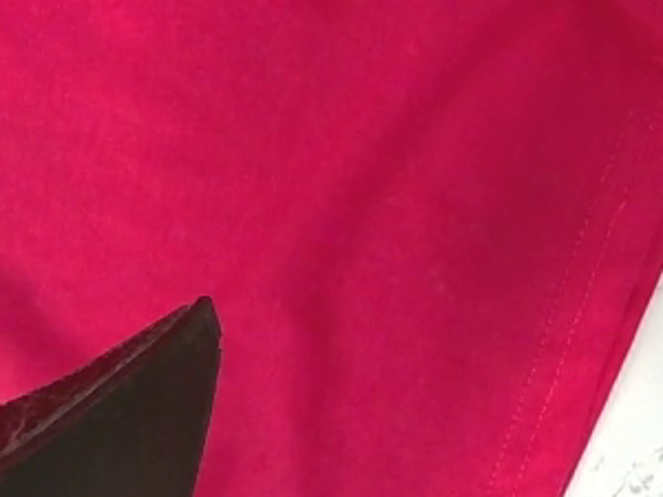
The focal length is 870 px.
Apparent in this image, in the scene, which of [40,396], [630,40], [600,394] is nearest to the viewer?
[40,396]

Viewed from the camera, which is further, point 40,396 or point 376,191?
point 376,191

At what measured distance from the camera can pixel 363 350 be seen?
247mm

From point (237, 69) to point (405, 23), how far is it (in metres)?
0.05

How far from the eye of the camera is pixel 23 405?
109 mm

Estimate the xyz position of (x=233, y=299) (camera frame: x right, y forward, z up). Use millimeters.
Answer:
(-26, 247, -14)

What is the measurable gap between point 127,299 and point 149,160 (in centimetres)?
4.0

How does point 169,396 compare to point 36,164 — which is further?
point 36,164

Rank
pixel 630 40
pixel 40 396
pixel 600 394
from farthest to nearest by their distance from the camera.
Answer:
pixel 600 394 > pixel 630 40 > pixel 40 396

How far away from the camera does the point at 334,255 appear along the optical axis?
0.792ft

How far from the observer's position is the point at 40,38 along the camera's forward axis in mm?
236

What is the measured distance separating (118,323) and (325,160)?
0.07 metres

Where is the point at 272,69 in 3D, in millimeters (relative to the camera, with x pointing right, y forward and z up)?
(-15, 232, 48)

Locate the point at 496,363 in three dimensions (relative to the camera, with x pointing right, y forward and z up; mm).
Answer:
(47, 244, -33)

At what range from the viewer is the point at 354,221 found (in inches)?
9.40

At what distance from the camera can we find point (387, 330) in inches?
9.64

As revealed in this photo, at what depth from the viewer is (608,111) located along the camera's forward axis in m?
0.23

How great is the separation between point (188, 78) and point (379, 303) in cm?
8.0

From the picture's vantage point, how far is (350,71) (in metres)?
0.23

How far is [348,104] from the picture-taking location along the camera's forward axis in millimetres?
232

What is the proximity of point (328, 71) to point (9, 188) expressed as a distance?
0.09m

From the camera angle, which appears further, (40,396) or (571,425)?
(571,425)

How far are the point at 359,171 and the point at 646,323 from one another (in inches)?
3.63
